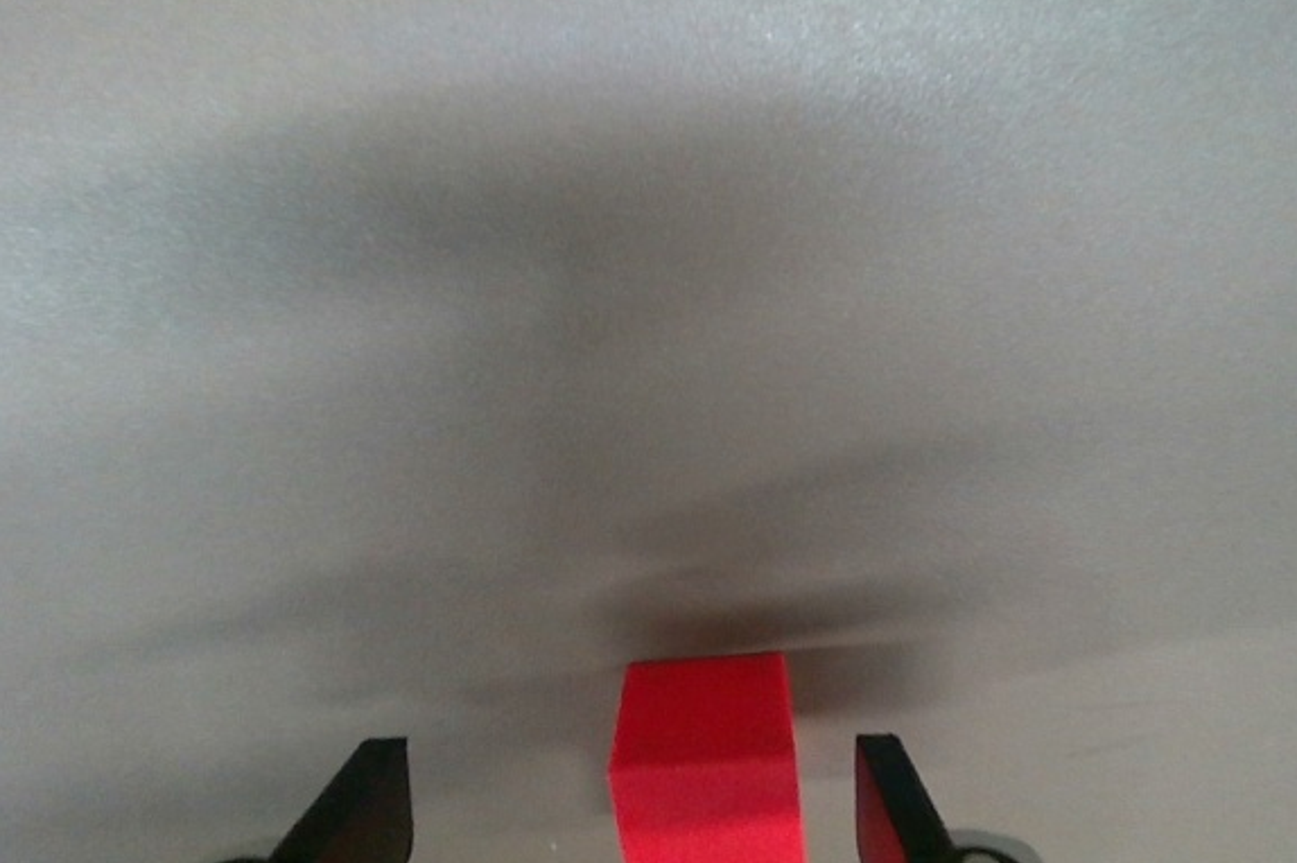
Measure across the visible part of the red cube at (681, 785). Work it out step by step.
Real size ≈ 3.5 cm
Edge pixels: (612, 792), (797, 775)
Size in pixels = √((797 − 612)² + (792 − 775)²) = 186 px
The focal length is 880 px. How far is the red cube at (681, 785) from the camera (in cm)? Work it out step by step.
Distance from the camera = focal length × real size / size in pixels = 880 × 3.5 / 186 = 16.6 cm
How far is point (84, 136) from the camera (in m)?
0.157
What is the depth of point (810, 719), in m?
0.195
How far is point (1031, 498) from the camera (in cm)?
17.5
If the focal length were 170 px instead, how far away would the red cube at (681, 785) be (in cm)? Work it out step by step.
Distance from the camera = focal length × real size / size in pixels = 170 × 3.5 / 186 = 3.2 cm
